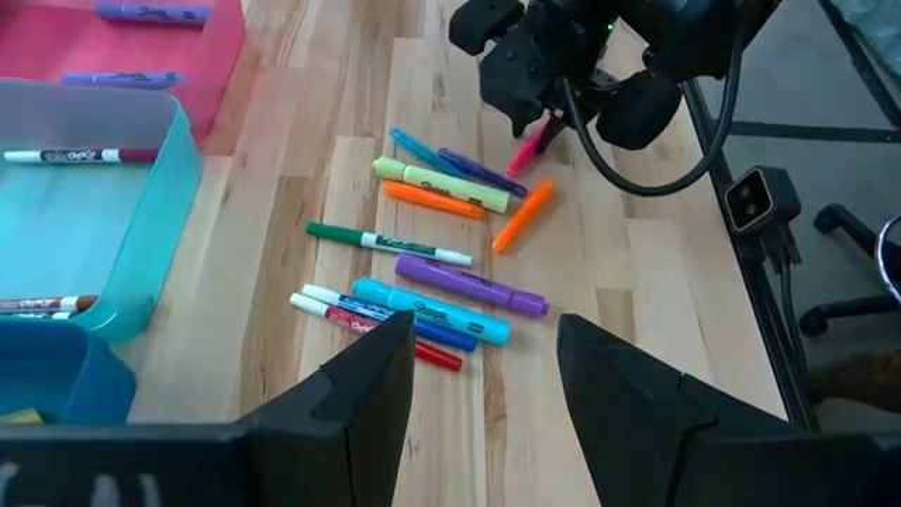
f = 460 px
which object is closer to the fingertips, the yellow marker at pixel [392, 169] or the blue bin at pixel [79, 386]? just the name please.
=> the blue bin
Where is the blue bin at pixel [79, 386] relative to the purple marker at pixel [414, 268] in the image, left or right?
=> left
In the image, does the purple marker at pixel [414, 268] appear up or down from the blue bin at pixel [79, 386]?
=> up
